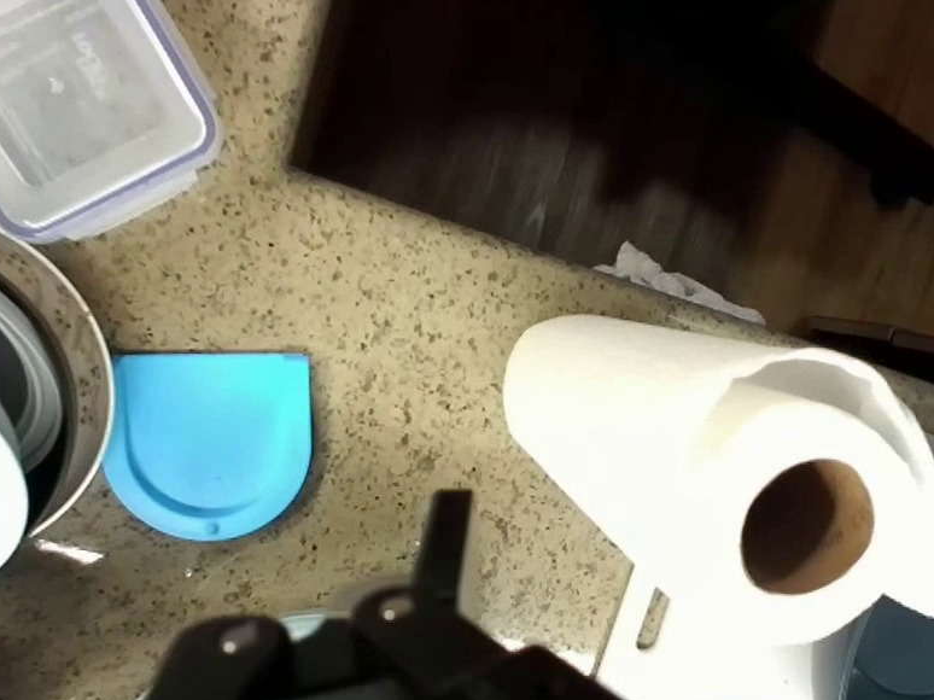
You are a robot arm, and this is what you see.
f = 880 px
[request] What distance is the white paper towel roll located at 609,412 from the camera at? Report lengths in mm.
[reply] 318 mm.
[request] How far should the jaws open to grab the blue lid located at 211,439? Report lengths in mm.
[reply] The blue lid located at 211,439: about 104 mm.
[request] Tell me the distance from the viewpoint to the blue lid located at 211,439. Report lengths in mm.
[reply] I'd estimate 483 mm.
